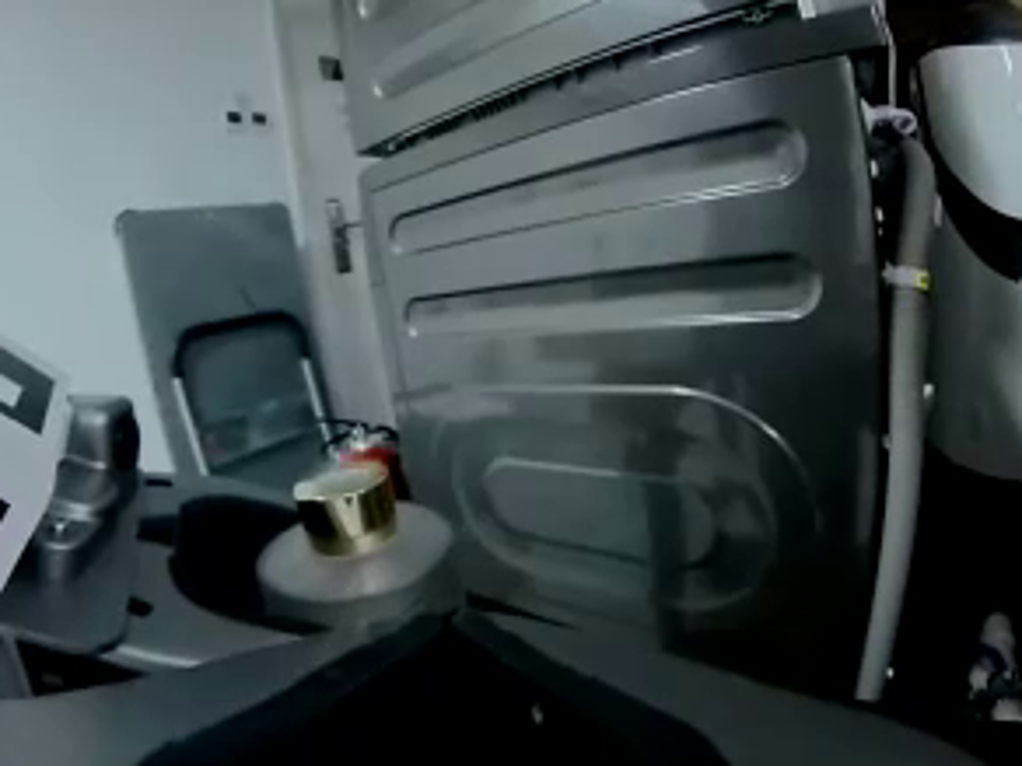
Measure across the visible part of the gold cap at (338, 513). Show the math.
True size ≈ 2.7 cm
Endpoints: (301, 523), (393, 500)
Apparent size = sqrt((393 - 301)^2 + (523 - 500)^2) = 95 px
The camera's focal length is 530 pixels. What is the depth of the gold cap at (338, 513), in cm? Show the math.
Distance = focal length * true size / apparent size = 530 * 2.7 / 95 = 15.1 cm
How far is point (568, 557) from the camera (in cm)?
49.7
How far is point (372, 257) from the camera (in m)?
0.59
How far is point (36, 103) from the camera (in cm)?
140.0
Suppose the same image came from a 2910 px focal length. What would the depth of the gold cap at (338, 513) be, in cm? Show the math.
Distance = focal length * true size / apparent size = 2910 * 2.7 / 95 = 82.7 cm
